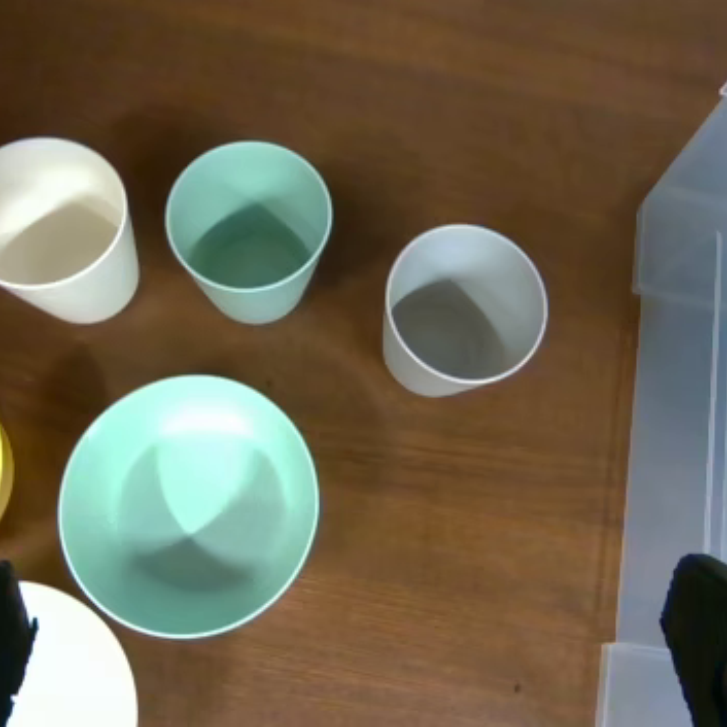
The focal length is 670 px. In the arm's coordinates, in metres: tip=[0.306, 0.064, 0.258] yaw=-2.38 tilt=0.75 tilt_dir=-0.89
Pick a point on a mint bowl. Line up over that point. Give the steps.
Mint bowl: pixel (188, 499)
Where the gripper would land: (308, 567)
Offset right in the image ≈ -0.064 m
Offset up in the image ≈ 0.034 m
Image right, in the arm's axes = (cos(yaw), sin(yaw)) = (cos(-2.38), sin(-2.38)) = (-0.724, -0.690)
Image up, in the arm's axes = (-sin(yaw), cos(yaw)) = (0.690, -0.724)
Move = offset right × image right + offset up × image up = -0.064 × (-0.724, -0.690) + 0.034 × (0.690, -0.724) = (0.070, 0.020) m
Target = tip + move = (0.306, 0.064) + (0.070, 0.020) = (0.376, 0.084) m
Distance to move = √(0.070² + 0.020²) = 0.073 m
Lined up to begin with (within 0.02 m)? 0.073 ≥ 0.02, so no
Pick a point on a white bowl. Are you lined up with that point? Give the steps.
White bowl: pixel (85, 666)
Where the gripper would land: (308, 567)
Offset right in the image ≈ -0.104 m
Offset up in the image ≈ -0.047 m
Image right, in the arm's axes = (cos(yaw), sin(yaw)) = (cos(-2.38), sin(-2.38)) = (-0.724, -0.690)
Image up, in the arm's axes = (-sin(yaw), cos(yaw)) = (0.690, -0.724)
Move = offset right × image right + offset up × image up = -0.104 × (-0.724, -0.690) + (-0.047) × (0.690, -0.724) = (0.043, 0.106) m
Target = tip + move = (0.306, 0.064) + (0.043, 0.106) = (0.349, 0.170) m
Distance to move = √(0.043² + 0.106²) = 0.114 m
Lined up (within 0.02 m)? 0.114 ≥ 0.02, so no
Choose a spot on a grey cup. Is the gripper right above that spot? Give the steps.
Grey cup: pixel (462, 312)
Where the gripper would land: (308, 567)
Offset right in the image ≈ 0.084 m
Offset up in the image ≈ 0.141 m
Image right, in the arm's axes = (cos(yaw), sin(yaw)) = (cos(-2.38), sin(-2.38)) = (-0.724, -0.690)
Image up, in the arm's axes = (-sin(yaw), cos(yaw)) = (0.690, -0.724)
Move = offset right × image right + offset up × image up = 0.084 × (-0.724, -0.690) + 0.141 × (0.690, -0.724) = (0.036, -0.160) m
Target = tip + move = (0.306, 0.064) + (0.036, -0.160) = (0.342, -0.096) m
Distance to move = √(0.036² + (-0.160)²) = 0.164 m
Lined up (within 0.02 m)? 0.164 ≥ 0.02, so no
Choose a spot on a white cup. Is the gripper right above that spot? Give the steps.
White cup: pixel (46, 229)
Where the gripper would land: (308, 567)
Offset right in the image ≈ -0.148 m
Offset up in the image ≈ 0.173 m
Image right, in the arm's axes = (cos(yaw), sin(yaw)) = (cos(-2.38), sin(-2.38)) = (-0.724, -0.690)
Image up, in the arm's axes = (-sin(yaw), cos(yaw)) = (0.690, -0.724)
Move = offset right × image right + offset up × image up = -0.148 × (-0.724, -0.690) + 0.173 × (0.690, -0.724) = (0.227, -0.023) m
Target = tip + move = (0.306, 0.064) + (0.227, -0.023) = (0.533, 0.041) m
Distance to move = √(0.227² + (-0.023)²) = 0.228 m
Lined up (within 0.02 m)? 0.228 ≥ 0.02, so no
